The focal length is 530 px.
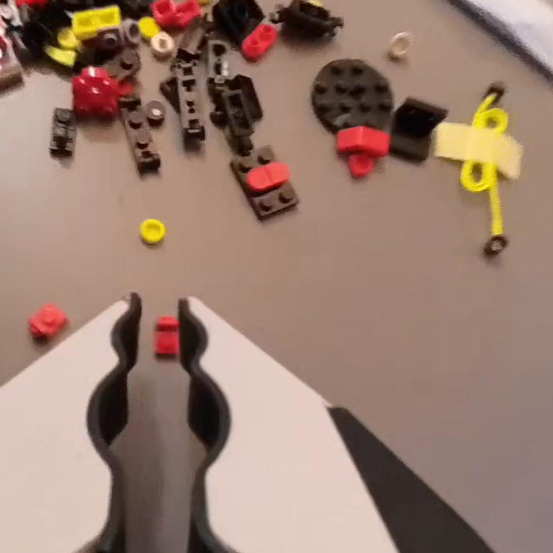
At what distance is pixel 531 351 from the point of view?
21.2cm

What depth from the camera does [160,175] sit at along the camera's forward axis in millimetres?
188

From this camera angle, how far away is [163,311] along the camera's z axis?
6.77 inches

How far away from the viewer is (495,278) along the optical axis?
0.218 m

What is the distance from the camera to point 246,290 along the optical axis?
0.604 ft

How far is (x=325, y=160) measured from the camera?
8.36 inches

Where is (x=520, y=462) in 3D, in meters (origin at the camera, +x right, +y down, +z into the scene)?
(0.078, 0.065, 0.195)

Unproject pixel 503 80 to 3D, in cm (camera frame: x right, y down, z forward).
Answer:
(8.4, -7.5, 25.3)

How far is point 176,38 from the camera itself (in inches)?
8.24

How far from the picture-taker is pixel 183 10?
0.211 m

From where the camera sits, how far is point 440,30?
252mm

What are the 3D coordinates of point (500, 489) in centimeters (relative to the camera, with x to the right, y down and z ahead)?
(7.0, 7.3, 18.9)
